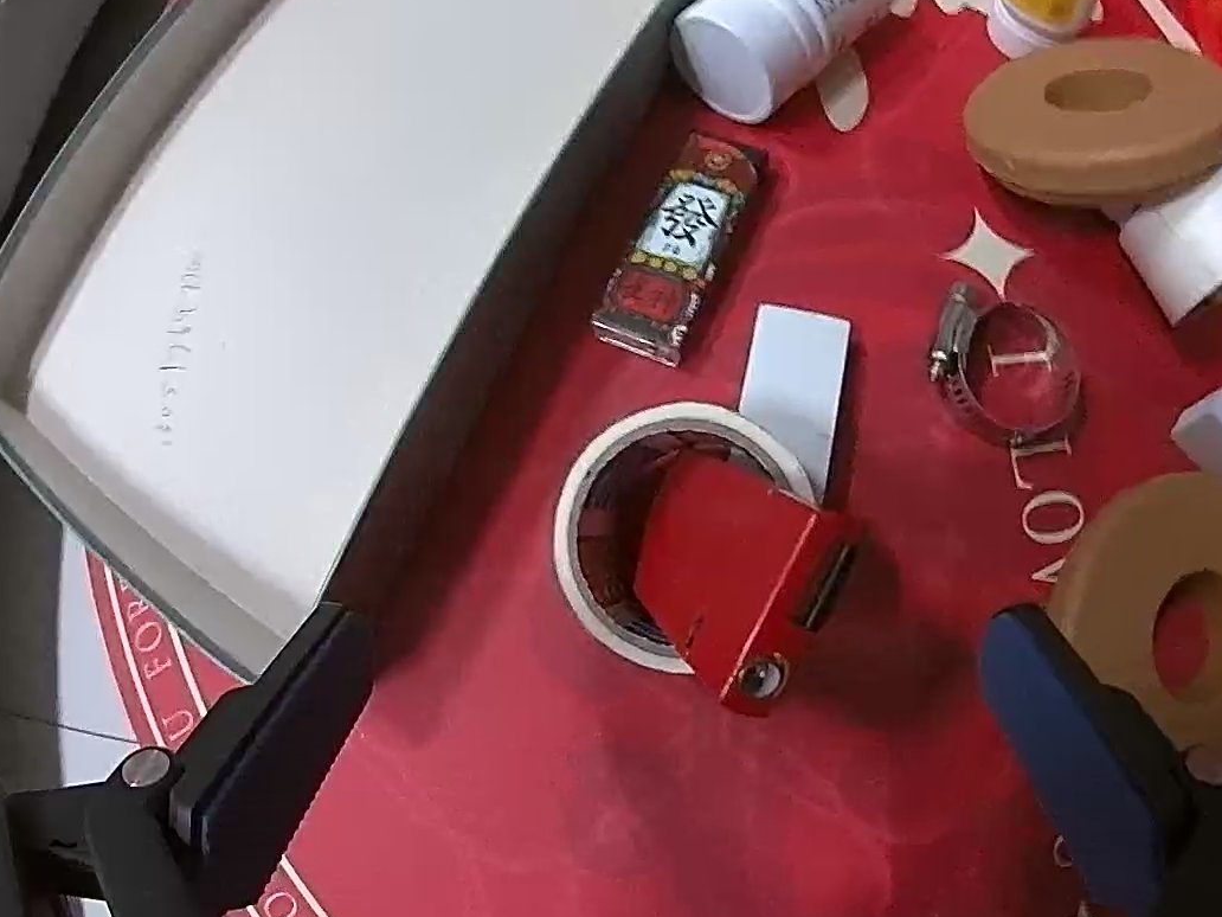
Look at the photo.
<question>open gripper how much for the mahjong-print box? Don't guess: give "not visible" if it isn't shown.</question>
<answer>2.3 centimetres.</answer>
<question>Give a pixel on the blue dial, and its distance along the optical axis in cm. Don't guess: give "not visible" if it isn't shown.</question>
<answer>not visible</answer>
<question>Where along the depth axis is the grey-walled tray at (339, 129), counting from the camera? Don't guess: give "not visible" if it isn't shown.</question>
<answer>21.6 centimetres.</answer>
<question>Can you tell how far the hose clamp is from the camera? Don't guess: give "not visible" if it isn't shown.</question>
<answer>17.8 centimetres.</answer>
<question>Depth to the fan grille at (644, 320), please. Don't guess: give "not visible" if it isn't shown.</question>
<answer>not visible</answer>
